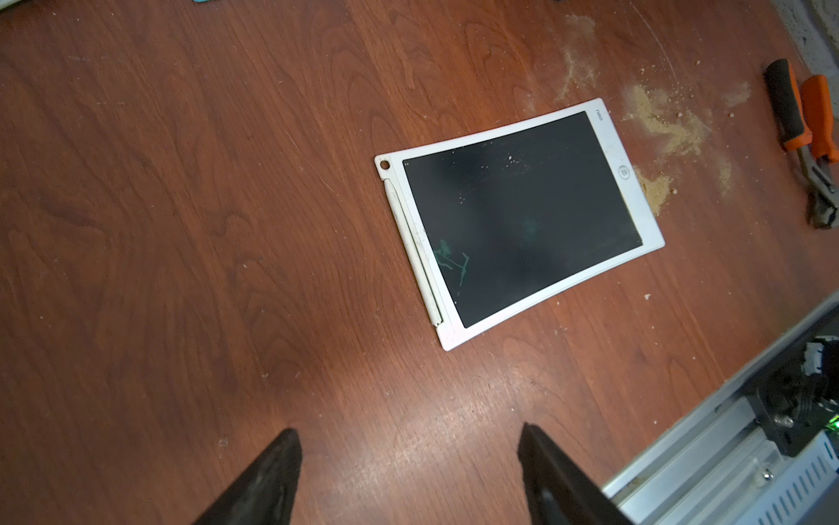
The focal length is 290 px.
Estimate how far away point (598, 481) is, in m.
0.242
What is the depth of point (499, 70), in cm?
28.8
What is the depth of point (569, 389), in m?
0.250
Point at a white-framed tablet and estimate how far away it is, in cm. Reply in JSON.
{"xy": [520, 206], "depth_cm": 26.6}
